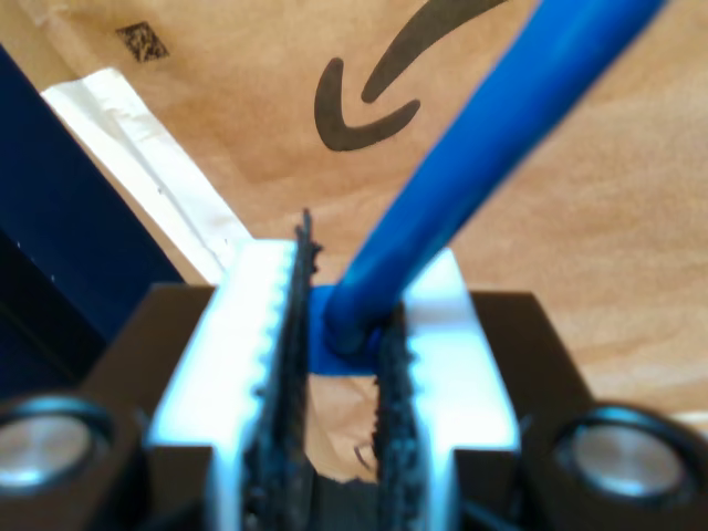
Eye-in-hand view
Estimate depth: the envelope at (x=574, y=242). 38.8 cm
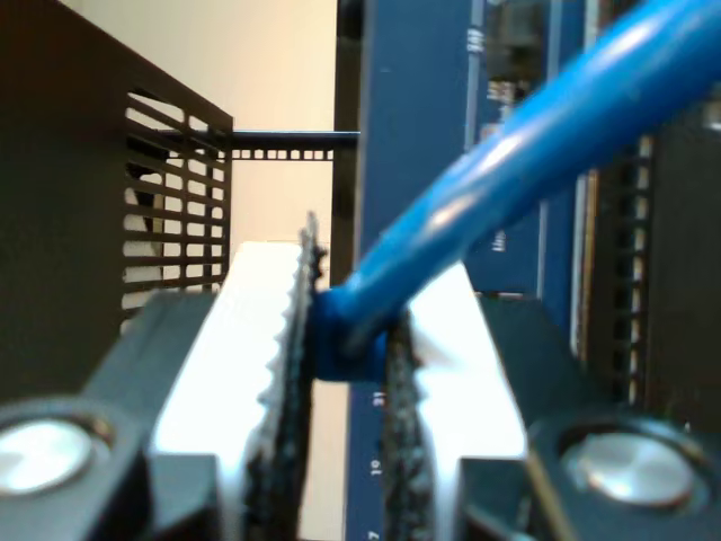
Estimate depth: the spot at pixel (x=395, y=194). 16.5 cm
